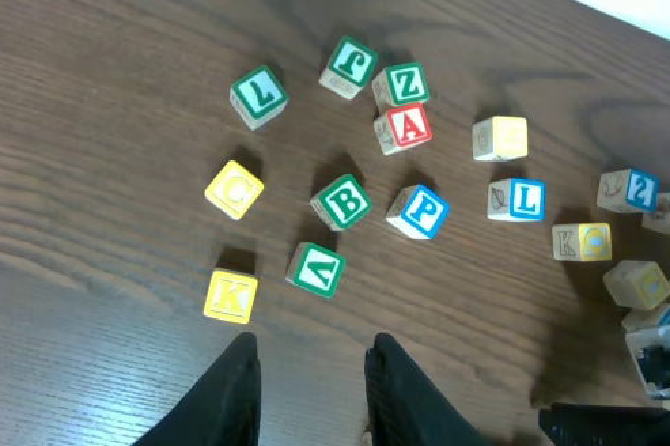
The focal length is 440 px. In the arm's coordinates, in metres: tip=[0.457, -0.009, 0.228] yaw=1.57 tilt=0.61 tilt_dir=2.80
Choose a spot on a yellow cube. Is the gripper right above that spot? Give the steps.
Yellow cube: pixel (233, 192)
Going straight down, the gripper lands at: (240, 285)
Offset right in the picture ≈ -0.007 m
Offset up in the picture ≈ 0.062 m
Picture right, in the arm's axes = (cos(yaw), sin(yaw)) = (cos(1.57), sin(1.57)) = (0.001, 1.000)
Picture up, in the arm's axes = (-sin(yaw), cos(yaw)) = (-1.000, 0.001)
Move = offset right × picture right + offset up × picture up = -0.007 × (0.001, 1.000) + 0.062 × (-1.000, 0.001) = (-0.062, -0.007) m
Goal = tip + move = (0.457, -0.009) + (-0.062, -0.007) = (0.395, -0.016) m
Distance to move = √((-0.062)² + (-0.007)²) = 0.062 m
Lined up (within 0.02 m)? 0.062 ≥ 0.02, so no
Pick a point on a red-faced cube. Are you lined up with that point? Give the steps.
Red-faced cube: pixel (402, 127)
Going straight down, the gripper lands at: (240, 285)
Offset right in the picture ≈ 0.115 m
Offset up in the picture ≈ 0.114 m
Picture right, in the arm's axes = (cos(yaw), sin(yaw)) = (cos(1.57), sin(1.57)) = (0.001, 1.000)
Picture up, in the arm's axes = (-sin(yaw), cos(yaw)) = (-1.000, 0.001)
Move = offset right × picture right + offset up × picture up = 0.115 × (0.001, 1.000) + 0.114 × (-1.000, 0.001) = (-0.114, 0.115) m
Goal = tip + move = (0.457, -0.009) + (-0.114, 0.115) = (0.343, 0.106) m
Distance to move = √((-0.114)² + 0.115²) = 0.162 m
Lined up (within 0.02 m)? 0.162 ≥ 0.02, so no
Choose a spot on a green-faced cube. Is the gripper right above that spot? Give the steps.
Green-faced cube: pixel (257, 94)
Going straight down, the gripper lands at: (240, 285)
Offset right in the picture ≈ 0.008 m
Offset up in the picture ≈ 0.130 m
Picture right, in the arm's axes = (cos(yaw), sin(yaw)) = (cos(1.57), sin(1.57)) = (0.001, 1.000)
Picture up, in the arm's axes = (-sin(yaw), cos(yaw)) = (-1.000, 0.001)
Move = offset right × picture right + offset up × picture up = 0.008 × (0.001, 1.000) + 0.130 × (-1.000, 0.001) = (-0.130, 0.008) m
Goal = tip + move = (0.457, -0.009) + (-0.130, 0.008) = (0.327, -0.001) m
Distance to move = √((-0.130)² + 0.008²) = 0.130 m
Lined up (within 0.02 m)? 0.130 ≥ 0.02, so no
